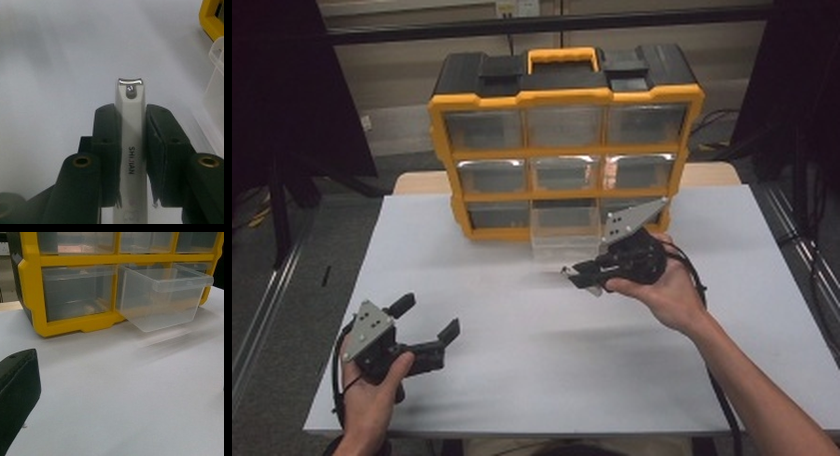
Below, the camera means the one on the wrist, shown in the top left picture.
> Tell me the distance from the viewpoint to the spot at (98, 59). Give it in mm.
Depth: 311mm.
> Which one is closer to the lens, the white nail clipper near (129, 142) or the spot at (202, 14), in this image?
The white nail clipper near (129, 142) is closest.
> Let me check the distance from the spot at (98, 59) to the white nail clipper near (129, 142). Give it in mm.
Straight line: 238mm.
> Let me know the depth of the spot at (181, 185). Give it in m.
The depth is 0.075m.
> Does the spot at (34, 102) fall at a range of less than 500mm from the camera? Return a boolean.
true
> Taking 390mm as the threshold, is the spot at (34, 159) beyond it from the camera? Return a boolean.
false
